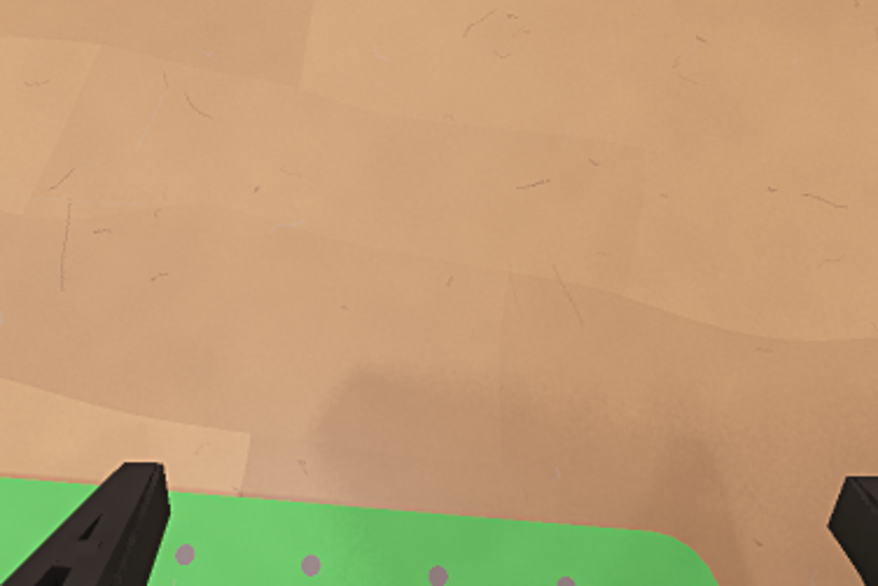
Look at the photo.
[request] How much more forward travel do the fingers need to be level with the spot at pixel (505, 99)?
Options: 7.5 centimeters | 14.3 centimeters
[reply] 7.5 centimeters
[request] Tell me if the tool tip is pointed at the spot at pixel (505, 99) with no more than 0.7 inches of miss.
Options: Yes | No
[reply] No
